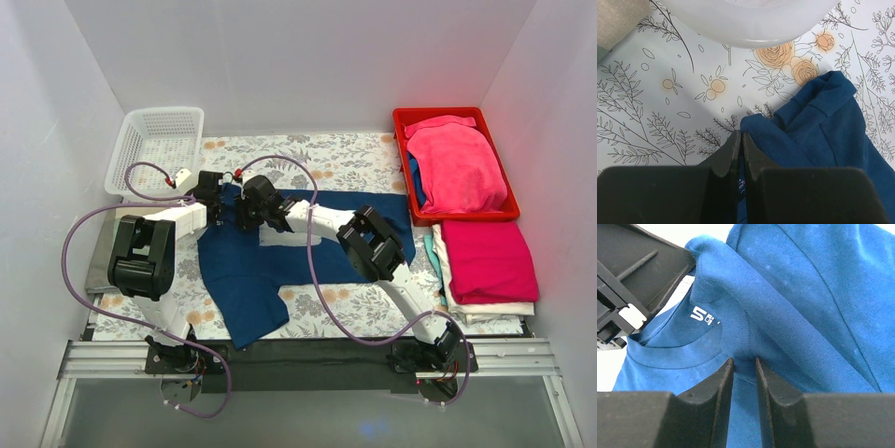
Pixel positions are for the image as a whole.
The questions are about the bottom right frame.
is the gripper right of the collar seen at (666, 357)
yes
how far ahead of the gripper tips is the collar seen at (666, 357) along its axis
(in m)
0.009
